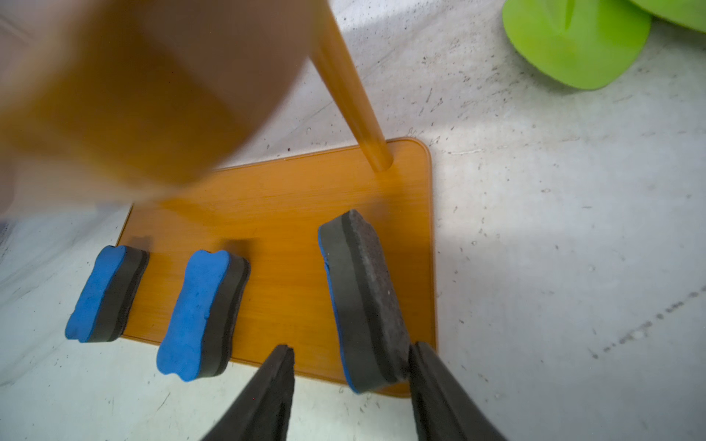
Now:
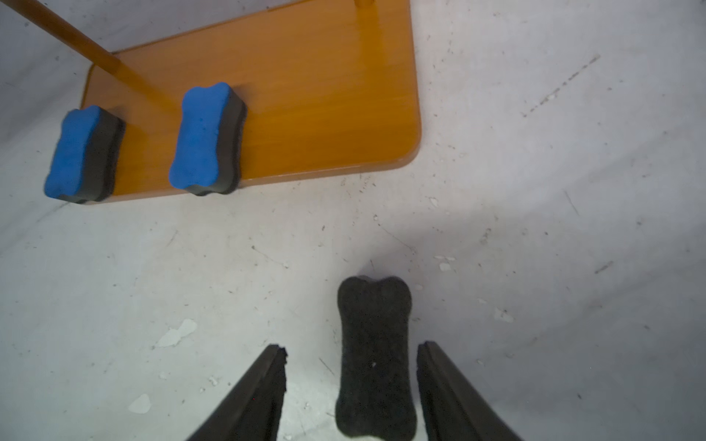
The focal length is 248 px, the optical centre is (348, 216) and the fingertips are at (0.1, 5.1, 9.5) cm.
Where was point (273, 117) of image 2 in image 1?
[273, 287]
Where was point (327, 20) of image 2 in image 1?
[341, 181]
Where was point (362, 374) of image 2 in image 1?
out of view
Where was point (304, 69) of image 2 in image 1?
[311, 234]
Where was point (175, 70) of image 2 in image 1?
[198, 209]
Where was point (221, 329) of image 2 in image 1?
out of view
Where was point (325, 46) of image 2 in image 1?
[336, 211]
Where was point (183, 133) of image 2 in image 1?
[178, 306]
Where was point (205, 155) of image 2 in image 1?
[192, 342]
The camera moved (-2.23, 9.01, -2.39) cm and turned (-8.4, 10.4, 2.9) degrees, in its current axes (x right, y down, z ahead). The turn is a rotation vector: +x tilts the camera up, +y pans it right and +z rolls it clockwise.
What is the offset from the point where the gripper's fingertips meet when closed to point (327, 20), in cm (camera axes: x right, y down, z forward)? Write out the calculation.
In image 1: (341, 181)
Lens distortion: small, but non-square pixels can throw off triangulation
Estimated depth ≈ 18.8 cm
Right of the camera ≈ -1.6 cm
Down from the camera ≈ -13.9 cm
From the fingertips = (right, down, depth) - fingertips = (-1.6, -13.9, 18.8) - (0.1, 5.1, 9.5) = (-1.7, -19.0, 9.3) cm
Between the fingers? no
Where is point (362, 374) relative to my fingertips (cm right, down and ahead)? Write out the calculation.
In image 1: out of view, so can't triangulate
Estimated depth ≈ 12.3 cm
Right of the camera ≈ 0.7 cm
Down from the camera ≈ 7.3 cm
From the fingertips = (right, down, depth) - fingertips = (0.7, 7.3, 12.3) - (0.1, 5.1, 9.5) = (0.6, 2.2, 2.8) cm
Between the fingers? no
